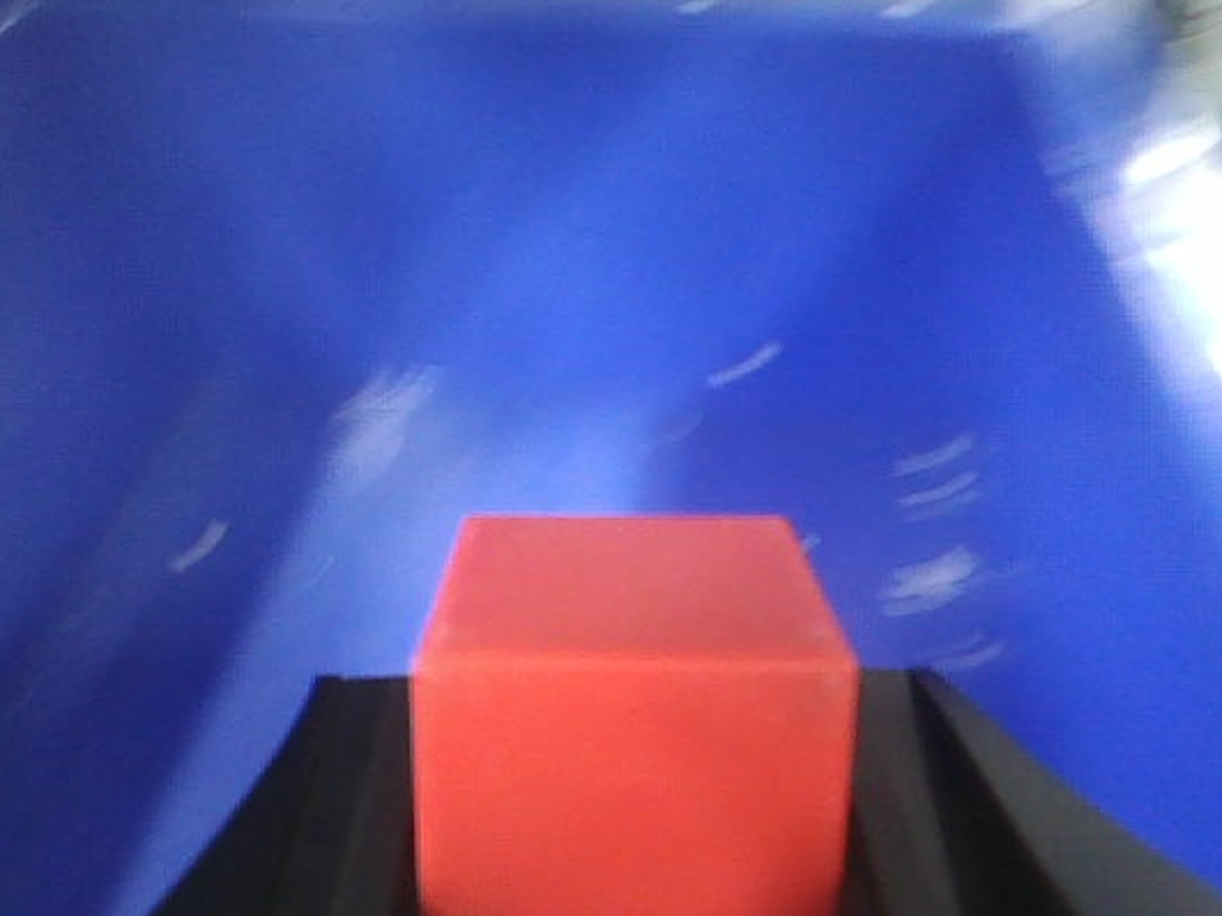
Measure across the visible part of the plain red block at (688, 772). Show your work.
Real size ≈ 3.3 cm
Endpoints: (415, 772), (852, 772)
Apparent size = 852 - 415 = 437 px
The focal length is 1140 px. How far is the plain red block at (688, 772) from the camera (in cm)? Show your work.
Depth = focal length × real size / apparent size = 1140 × 3.3 / 437 = 8.6 cm
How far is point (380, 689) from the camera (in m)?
0.11
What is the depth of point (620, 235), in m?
0.42
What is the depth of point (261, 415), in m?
0.47
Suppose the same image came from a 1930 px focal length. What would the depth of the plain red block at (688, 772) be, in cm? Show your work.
Depth = focal length × real size / apparent size = 1930 × 3.3 / 437 = 14.6 cm
